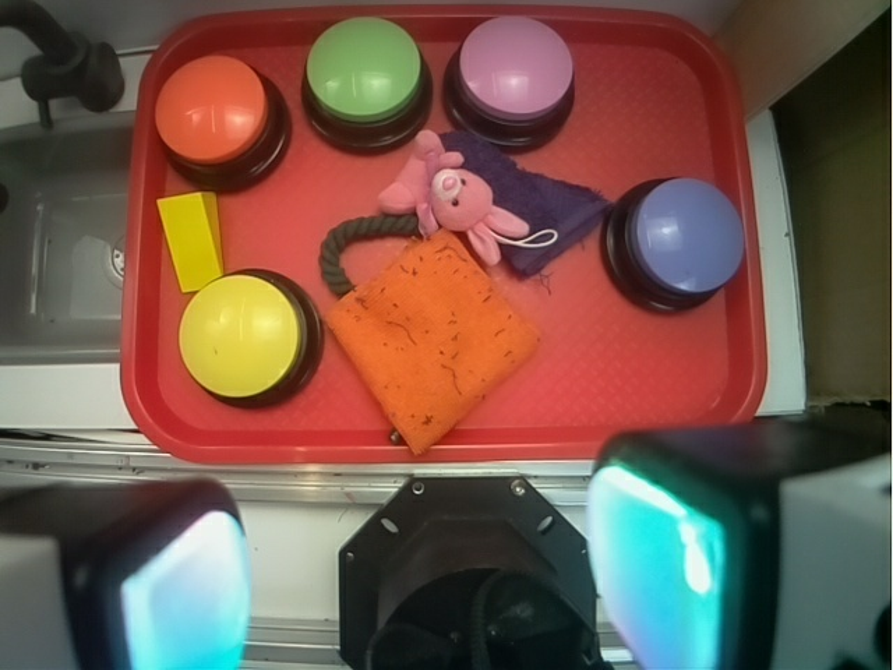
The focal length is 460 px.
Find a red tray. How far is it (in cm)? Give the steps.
Pixel: (616, 369)
Edge pixels: (127, 237), (755, 229)
Size in the image = √((755 − 127)² + (237 − 229)²) = 628 px
Physical size ≈ 41.0 cm
Depth = focal length × physical size ÷ size in the image = 460 × 41.0 ÷ 628 = 30.0 cm
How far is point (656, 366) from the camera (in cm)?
29.5
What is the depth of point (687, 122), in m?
0.310
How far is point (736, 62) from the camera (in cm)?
30.4
